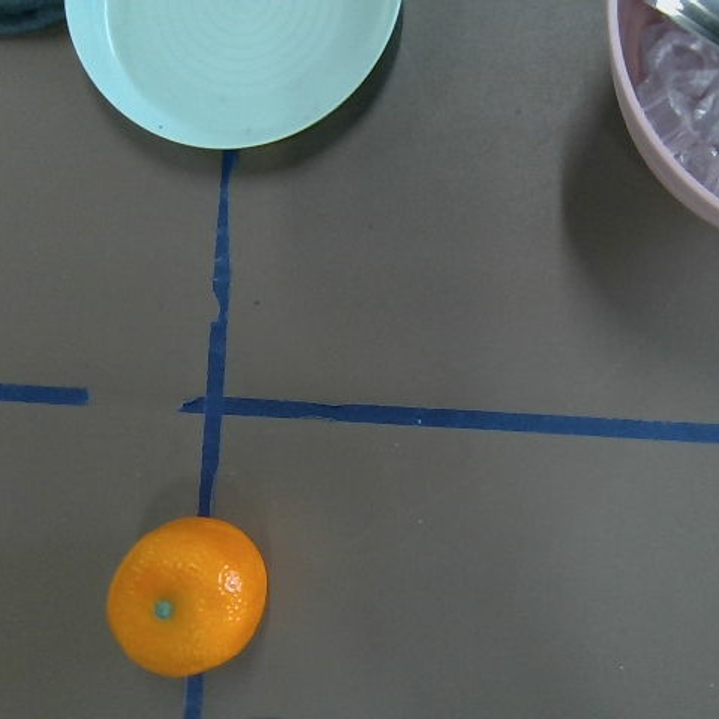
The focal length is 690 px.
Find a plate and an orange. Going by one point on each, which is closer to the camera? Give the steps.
Plate: pixel (208, 74), depth ~ 38.2 cm
Orange: pixel (187, 590), depth ~ 32.0 cm
Depths: 32.0 < 38.2
Answer: orange
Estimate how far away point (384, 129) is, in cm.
37.6
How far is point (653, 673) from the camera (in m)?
0.356
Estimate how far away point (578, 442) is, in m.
0.363
